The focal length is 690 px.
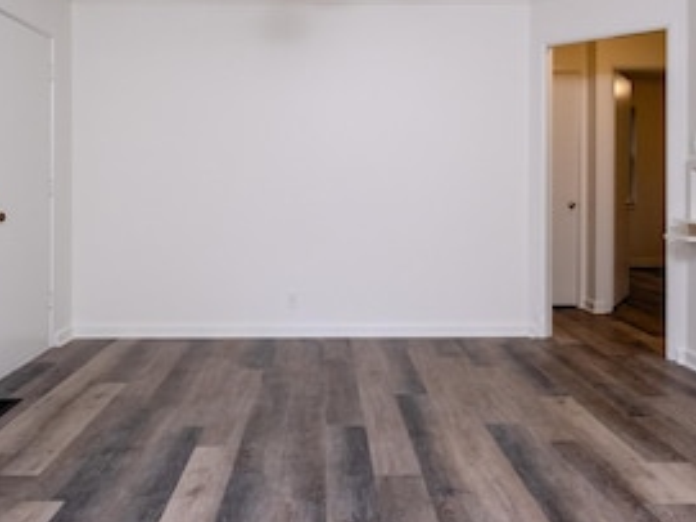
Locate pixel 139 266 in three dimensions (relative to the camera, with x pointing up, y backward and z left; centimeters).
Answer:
(-2, -507, 152)

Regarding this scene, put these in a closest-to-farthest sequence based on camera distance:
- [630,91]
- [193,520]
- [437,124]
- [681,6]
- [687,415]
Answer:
[193,520], [687,415], [681,6], [437,124], [630,91]

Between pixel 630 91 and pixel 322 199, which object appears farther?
pixel 630 91

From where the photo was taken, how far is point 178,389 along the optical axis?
3874 mm

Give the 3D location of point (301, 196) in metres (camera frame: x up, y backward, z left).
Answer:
(0.49, -5.03, 0.34)

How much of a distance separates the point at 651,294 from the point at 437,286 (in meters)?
3.27

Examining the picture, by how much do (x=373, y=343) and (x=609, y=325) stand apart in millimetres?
2066

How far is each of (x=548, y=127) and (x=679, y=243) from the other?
3.94 feet

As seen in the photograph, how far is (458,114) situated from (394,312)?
153 cm

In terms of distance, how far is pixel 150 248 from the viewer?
5061mm

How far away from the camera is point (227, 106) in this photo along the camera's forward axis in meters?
4.95

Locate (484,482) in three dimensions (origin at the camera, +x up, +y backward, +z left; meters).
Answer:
(-0.82, -2.70, -0.51)

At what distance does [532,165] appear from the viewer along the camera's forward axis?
5.00 metres

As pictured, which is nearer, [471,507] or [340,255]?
[471,507]

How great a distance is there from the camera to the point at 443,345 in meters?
4.89

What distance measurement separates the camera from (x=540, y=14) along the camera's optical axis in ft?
15.9

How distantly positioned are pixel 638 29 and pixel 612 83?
169 centimetres

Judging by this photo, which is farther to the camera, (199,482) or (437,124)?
(437,124)

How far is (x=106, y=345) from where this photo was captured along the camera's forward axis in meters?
4.84

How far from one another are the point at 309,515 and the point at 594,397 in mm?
1965

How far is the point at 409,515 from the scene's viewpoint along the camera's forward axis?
8.00 ft

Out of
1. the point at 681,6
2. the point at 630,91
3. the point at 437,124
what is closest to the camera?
the point at 681,6

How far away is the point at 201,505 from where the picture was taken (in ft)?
8.23
